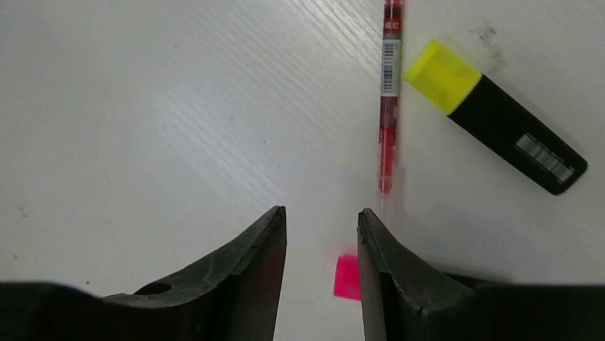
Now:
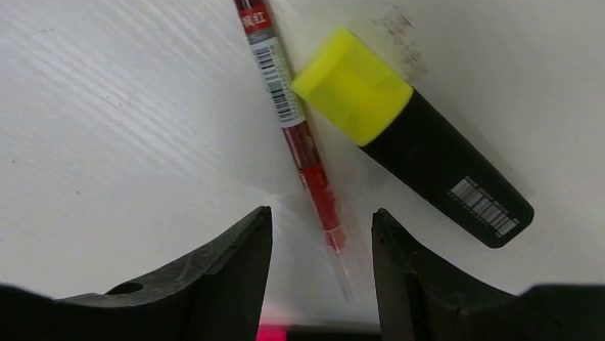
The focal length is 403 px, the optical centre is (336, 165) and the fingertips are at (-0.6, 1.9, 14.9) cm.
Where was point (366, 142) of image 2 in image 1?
[450, 112]
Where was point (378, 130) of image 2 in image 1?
[457, 103]
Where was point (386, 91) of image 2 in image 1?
[462, 76]
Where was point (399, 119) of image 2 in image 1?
[471, 95]
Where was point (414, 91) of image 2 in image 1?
[483, 76]
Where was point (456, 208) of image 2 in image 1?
[521, 159]
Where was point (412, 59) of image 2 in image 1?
[496, 56]
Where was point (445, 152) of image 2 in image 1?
[508, 115]
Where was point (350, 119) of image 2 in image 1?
[439, 96]
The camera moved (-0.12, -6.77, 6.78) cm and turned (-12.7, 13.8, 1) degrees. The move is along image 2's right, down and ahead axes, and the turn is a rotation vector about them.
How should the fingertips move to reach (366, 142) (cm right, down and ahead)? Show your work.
Same point in image 1: (450, 112)
Lens distortion: small
Without the rotation = (450, 112) rotated by (12.7, -13.8, -1) degrees = (351, 19)
Shift in y = 19 - 142 = -123 px
Pixels from centre = 19 - 165 = -146 px
Depth = (focal length * move down - pixels from centre * move ahead) / shift = (403 * (-6.77) - (-146) * 6.78) / (-123) = (-2728.31 - (-989.88)) / (-123) = -1738.43 / (-123) = 14.1 cm
Right of the camera = (x - centre x) * depth / focal length = (366 - 336) * 14.1 / 403 = 1.0 cm
Down from the camera = (y - centre y) * depth / focal length = (142 - 165) * 14.1 / 403 = -0.8 cm
Offset = (right, down, depth) - fingertips = (1.0, -0.8, 14.1) - (-0.6, 1.9, 14.9) = (1.6, -2.7, -0.8) cm
Would the fingertips close on that exact spot? no
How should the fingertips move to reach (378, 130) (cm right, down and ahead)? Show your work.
Same point in image 1: (457, 103)
Lens distortion: small
Without the rotation = (457, 103) rotated by (12.7, -13.8, -1) degrees = (358, 10)
Shift in y = 10 - 130 = -120 px
Pixels from centre = 10 - 165 = -155 px
Depth = (focal length * move down - pixels from centre * move ahead) / shift = (403 * (-6.77) - (-155) * 6.78) / (-120) = (-2728.31 - (-1050.9)) / (-120) = -1677.41 / (-120) = 14.0 cm
Right of the camera = (x - centre x) * depth / focal length = (378 - 336) * 14.0 / 403 = 1.5 cm
Down from the camera = (y - centre y) * depth / focal length = (130 - 165) * 14.0 / 403 = -1.2 cm
Offset = (right, down, depth) - fingertips = (1.5, -1.2, 14.0) - (-0.6, 1.9, 14.9) = (2.1, -3.1, -0.9) cm
Would the fingertips close on that exact spot? no
